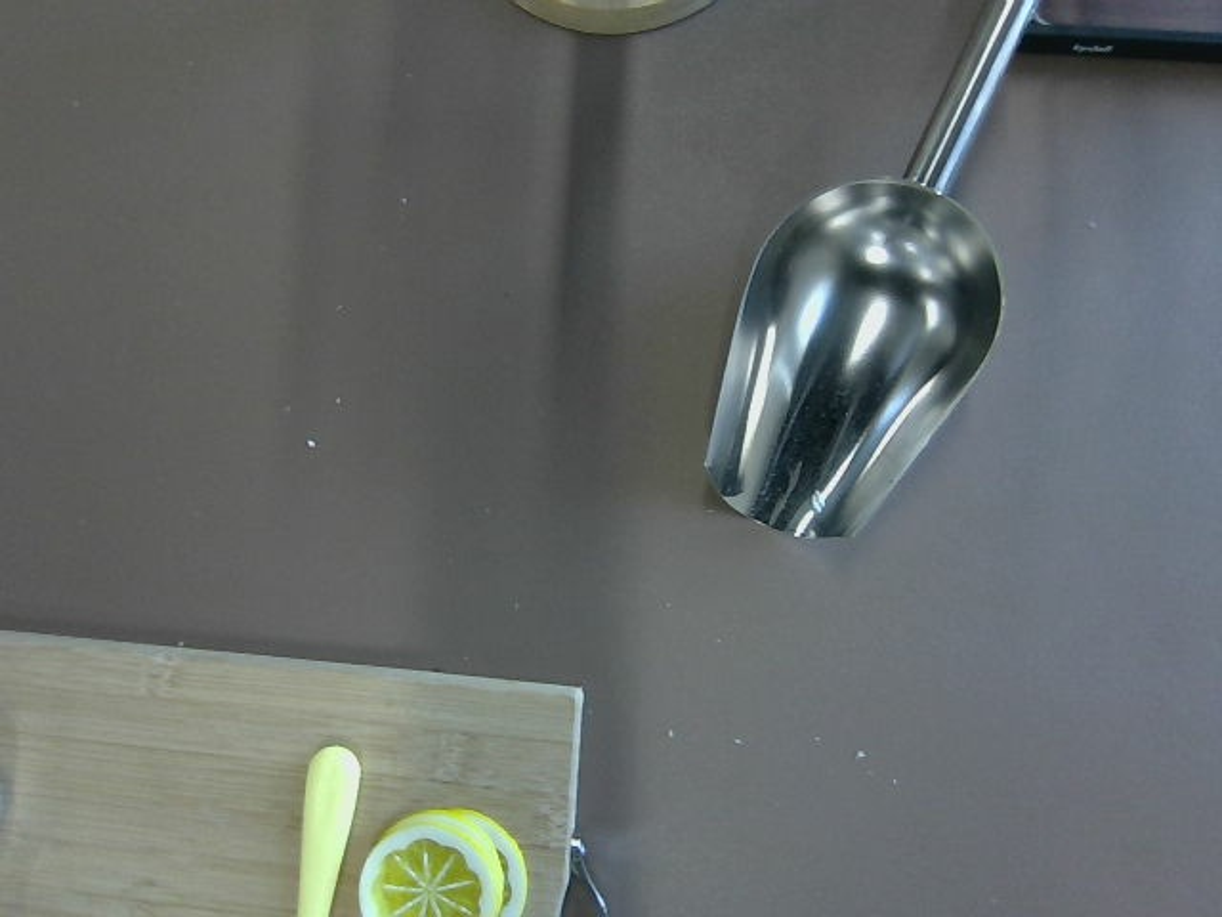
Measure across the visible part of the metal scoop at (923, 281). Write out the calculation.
Real size ≈ 9.0 cm
Edges: (806, 200), (996, 332)
Size in the image = √((996 − 806)² + (332 − 200)²) = 231 px
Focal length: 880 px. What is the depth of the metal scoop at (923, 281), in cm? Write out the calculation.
Depth = focal length × real size ÷ size in the image = 880 × 9.0 ÷ 231 = 34.3 cm
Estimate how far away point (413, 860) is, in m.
0.36
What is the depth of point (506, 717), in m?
0.38
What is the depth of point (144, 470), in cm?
41.2
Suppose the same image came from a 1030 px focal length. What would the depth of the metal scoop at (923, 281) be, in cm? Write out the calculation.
Depth = focal length × real size ÷ size in the image = 1030 × 9.0 ÷ 231 = 40.1 cm
